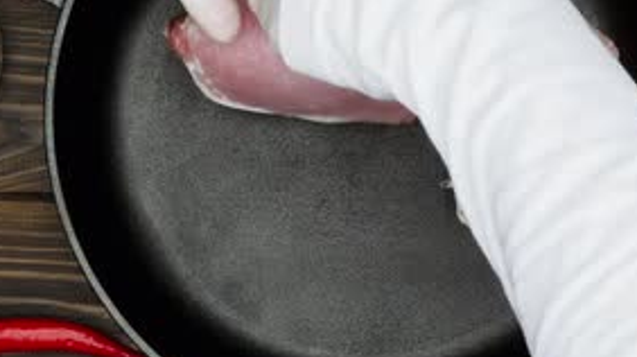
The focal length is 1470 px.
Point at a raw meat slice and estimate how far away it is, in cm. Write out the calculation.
Position in the image: (267, 75)
Edge pixels: (168, 37), (412, 120)
Span in pixels = sqrt((412 - 168)**2 + (120 - 37)**2) = 258 px
Physical span ~ 10.4 cm
Distance from the camera = focal length * physical span / span in pixels = 1470 * 10.4 / 258 = 59.3 cm
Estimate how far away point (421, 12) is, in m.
0.45
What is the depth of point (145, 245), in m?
0.63
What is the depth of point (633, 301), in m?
0.42
